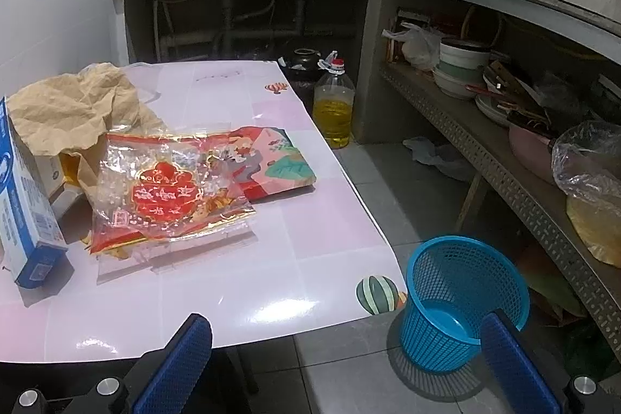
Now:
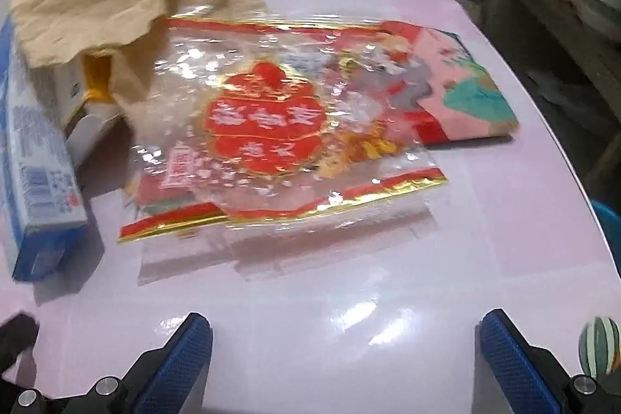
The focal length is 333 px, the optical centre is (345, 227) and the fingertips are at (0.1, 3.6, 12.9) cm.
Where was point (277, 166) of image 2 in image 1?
[171, 218]
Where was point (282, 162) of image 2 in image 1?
[174, 216]
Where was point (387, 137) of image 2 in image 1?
[227, 196]
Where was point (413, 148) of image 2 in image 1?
[238, 199]
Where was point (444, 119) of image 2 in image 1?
[264, 183]
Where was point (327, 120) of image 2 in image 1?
[198, 192]
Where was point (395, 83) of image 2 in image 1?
[239, 167]
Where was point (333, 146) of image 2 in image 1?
[200, 205]
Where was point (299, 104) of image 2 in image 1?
[183, 186]
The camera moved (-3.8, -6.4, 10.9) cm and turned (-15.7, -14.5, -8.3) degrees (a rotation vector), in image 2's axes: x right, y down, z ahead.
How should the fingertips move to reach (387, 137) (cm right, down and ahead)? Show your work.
Match in image 1: (227, 196)
Lens distortion: too large to triangulate
Depth ≈ 14.0 cm
Right of the camera = (x - centre x) * depth / focal length = (387 - 345) * 14.0 / 333 = 1.8 cm
Down from the camera = (y - centre y) * depth / focal length = (137 - 227) * 14.0 / 333 = -3.8 cm
From the fingertips = (right, down, depth) - fingertips = (1.8, -3.8, 14.0) - (0.1, 3.6, 12.9) = (1.7, -7.4, 1.1) cm
Between the fingers? no
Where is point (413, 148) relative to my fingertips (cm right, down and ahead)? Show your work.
Match in image 1: (238, 199)
Lens distortion: too large to triangulate
Depth ≈ 13.6 cm
Right of the camera = (x - centre x) * depth / focal length = (413 - 345) * 13.6 / 333 = 2.8 cm
Down from the camera = (y - centre y) * depth / focal length = (148 - 227) * 13.6 / 333 = -3.2 cm
From the fingertips = (right, down, depth) - fingertips = (2.8, -3.2, 13.6) - (0.1, 3.6, 12.9) = (2.7, -6.8, 0.7) cm
Between the fingers? no
